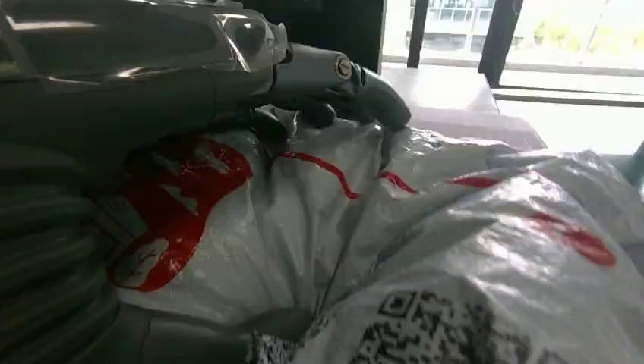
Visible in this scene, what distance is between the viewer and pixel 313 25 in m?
0.29

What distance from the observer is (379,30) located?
27.7cm
